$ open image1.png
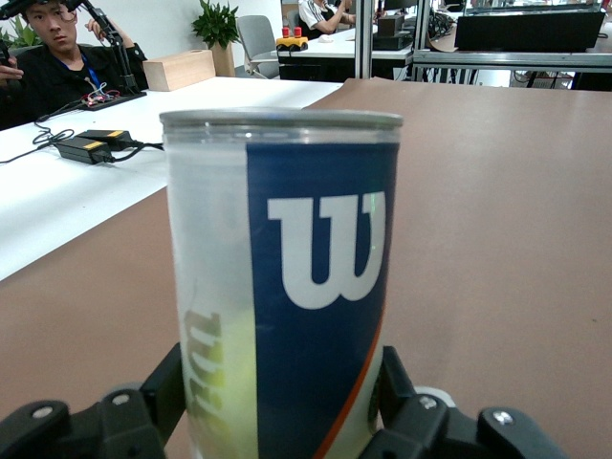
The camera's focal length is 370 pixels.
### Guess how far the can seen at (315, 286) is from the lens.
approx. 92 millimeters

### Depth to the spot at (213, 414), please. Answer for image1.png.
approx. 103 millimeters

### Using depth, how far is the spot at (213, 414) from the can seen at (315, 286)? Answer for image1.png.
approx. 48 millimeters

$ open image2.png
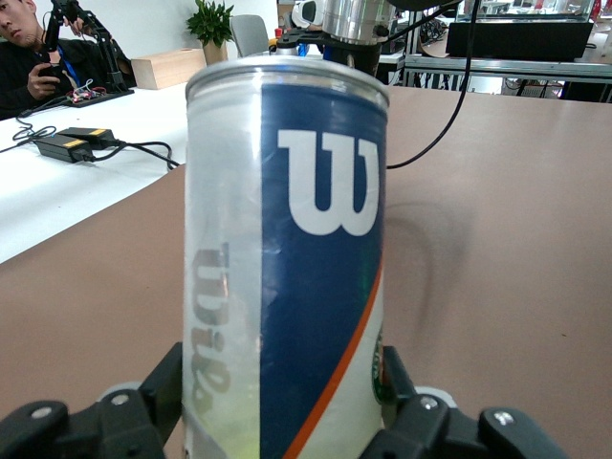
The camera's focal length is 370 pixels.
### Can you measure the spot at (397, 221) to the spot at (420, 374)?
approx. 227 millimeters

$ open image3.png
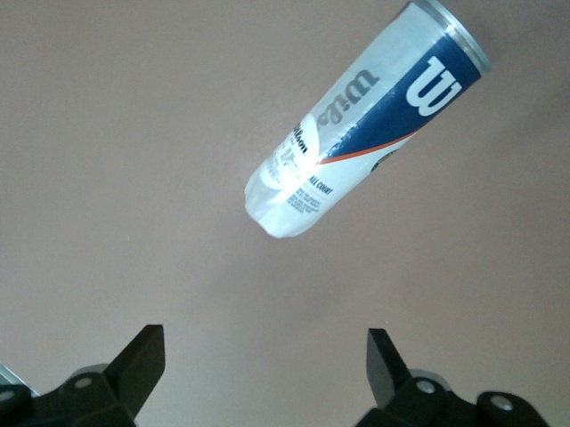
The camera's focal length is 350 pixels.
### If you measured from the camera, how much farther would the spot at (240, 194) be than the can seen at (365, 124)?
approx. 139 millimeters

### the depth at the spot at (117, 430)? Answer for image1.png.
approx. 93 millimeters

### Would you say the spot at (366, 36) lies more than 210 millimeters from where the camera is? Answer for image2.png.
yes

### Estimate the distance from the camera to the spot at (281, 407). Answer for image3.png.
approx. 513 millimeters

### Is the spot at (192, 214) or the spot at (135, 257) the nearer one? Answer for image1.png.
the spot at (192, 214)

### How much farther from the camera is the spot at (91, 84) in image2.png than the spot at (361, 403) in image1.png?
1101 millimeters

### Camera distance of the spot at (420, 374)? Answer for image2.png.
approx. 283 millimeters

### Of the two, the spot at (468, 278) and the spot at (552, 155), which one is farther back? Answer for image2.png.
the spot at (552, 155)

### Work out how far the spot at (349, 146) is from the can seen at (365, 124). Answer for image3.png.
approx. 20 millimeters

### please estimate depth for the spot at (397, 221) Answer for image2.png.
approx. 471 millimeters

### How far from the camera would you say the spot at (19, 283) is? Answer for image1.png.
approx. 398 millimeters

